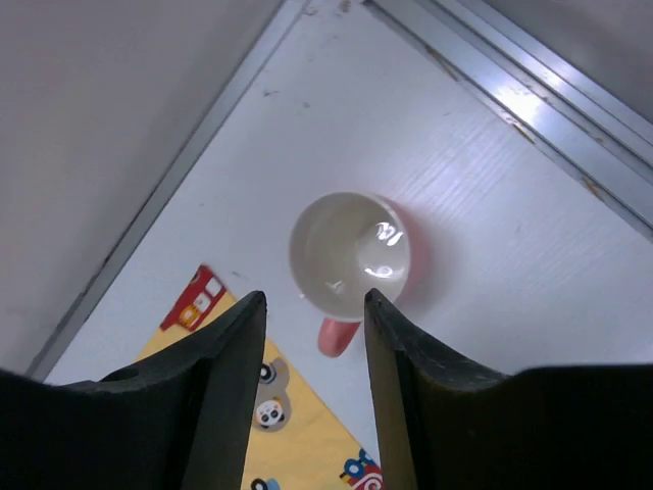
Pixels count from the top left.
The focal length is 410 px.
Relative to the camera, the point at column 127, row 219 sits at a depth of 47.5 cm.
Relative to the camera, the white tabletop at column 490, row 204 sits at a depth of 30.7 cm.
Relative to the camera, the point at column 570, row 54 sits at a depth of 27.8 cm.
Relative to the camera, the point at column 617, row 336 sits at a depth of 27.6 cm.
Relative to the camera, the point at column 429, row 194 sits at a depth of 32.6 cm.
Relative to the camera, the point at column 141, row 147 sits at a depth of 41.0 cm.
